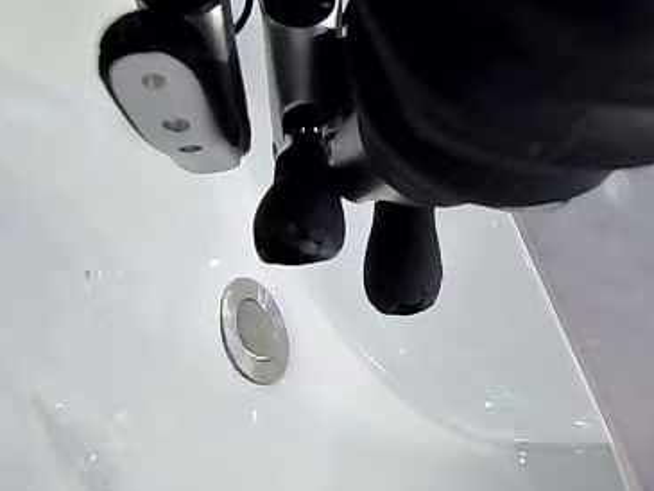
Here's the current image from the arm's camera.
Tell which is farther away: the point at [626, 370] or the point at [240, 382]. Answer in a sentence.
Of the point at [626, 370] and the point at [240, 382], the one with the larger depth is the point at [626, 370].
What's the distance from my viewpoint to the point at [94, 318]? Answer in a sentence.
The image puts the point at [94, 318] at a depth of 169 mm.
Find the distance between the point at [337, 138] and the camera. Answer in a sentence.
The camera sees the point at [337, 138] at a depth of 113 mm.
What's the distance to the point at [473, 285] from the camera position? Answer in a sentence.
From the lens, the point at [473, 285] is about 325 mm away.
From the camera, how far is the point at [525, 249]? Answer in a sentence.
The distance between the lens and the point at [525, 249] is 320 mm.
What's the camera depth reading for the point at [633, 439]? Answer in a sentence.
The range from the camera to the point at [633, 439] is 481 mm.
